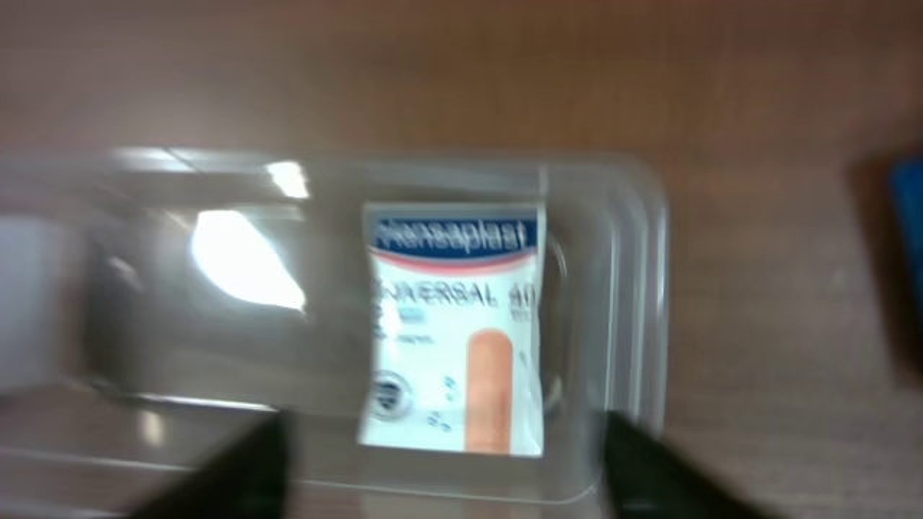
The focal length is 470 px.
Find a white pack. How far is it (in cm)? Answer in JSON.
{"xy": [456, 253], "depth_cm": 20.1}
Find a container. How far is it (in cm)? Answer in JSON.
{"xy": [178, 343], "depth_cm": 26.1}
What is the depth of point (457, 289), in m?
0.201
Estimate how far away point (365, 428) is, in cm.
21.3
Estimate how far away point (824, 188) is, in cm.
22.2
